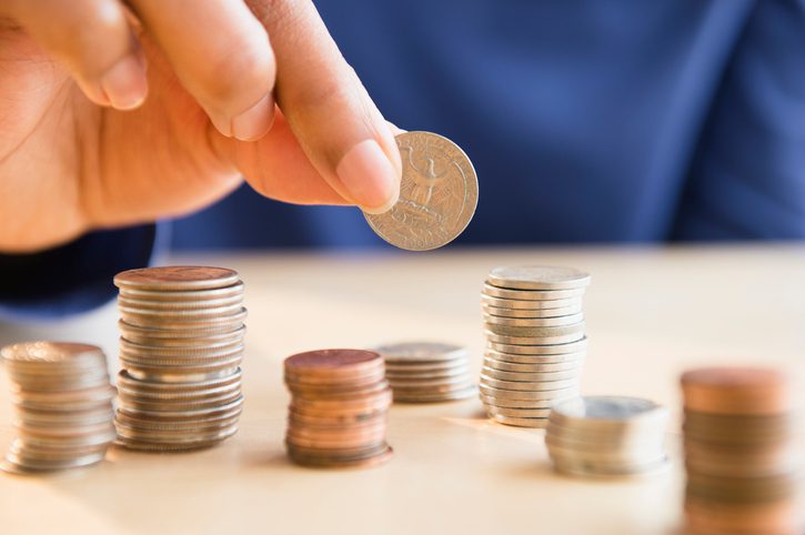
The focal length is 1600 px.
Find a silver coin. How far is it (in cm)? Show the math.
Position in the image: (177, 279)
Endpoints: (114, 280), (238, 278)
Span in pixels = √((238 − 114)² + (280 − 278)²) = 124 px
Physical span ≈ 2.4 cm
Depth = focal length × physical span / span in pixels = 1600 × 2.4 / 124 = 31.0 cm
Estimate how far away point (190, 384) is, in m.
0.310
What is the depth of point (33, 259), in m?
0.444
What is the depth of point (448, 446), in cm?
31.2
